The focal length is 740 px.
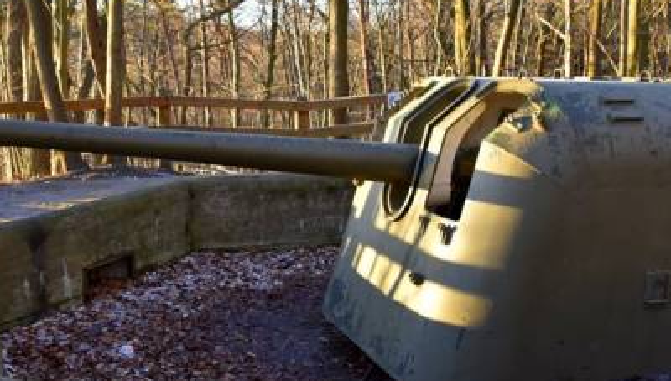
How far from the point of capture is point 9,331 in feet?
16.2

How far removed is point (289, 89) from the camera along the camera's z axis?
30808mm

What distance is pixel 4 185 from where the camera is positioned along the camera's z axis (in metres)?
7.75

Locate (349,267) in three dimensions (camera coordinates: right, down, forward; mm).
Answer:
(97, 525, 5032)

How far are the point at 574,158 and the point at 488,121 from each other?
1036mm

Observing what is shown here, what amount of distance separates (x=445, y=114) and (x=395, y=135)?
22.1 inches

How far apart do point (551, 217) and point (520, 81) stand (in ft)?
2.67

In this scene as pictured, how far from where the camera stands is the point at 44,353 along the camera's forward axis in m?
4.63

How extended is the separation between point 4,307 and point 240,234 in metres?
2.98

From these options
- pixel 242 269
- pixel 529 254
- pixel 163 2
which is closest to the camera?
pixel 529 254

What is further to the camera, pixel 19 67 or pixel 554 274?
pixel 19 67

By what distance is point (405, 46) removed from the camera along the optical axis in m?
27.5

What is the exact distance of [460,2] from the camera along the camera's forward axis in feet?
36.3

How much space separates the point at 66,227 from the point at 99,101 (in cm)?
438

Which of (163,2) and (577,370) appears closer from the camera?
(577,370)

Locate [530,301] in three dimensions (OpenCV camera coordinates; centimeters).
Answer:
(101, 57, 384)

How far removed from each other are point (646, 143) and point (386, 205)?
1.57 m

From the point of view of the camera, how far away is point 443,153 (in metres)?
4.34

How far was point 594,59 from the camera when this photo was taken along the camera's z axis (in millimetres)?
13444

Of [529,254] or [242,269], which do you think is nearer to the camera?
[529,254]

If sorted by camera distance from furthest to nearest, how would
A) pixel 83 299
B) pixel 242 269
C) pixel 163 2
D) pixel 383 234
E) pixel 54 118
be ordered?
pixel 163 2, pixel 54 118, pixel 242 269, pixel 83 299, pixel 383 234

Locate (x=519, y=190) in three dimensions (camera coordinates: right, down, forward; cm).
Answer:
(95, 0, 384)

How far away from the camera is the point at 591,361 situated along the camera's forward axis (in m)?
4.02
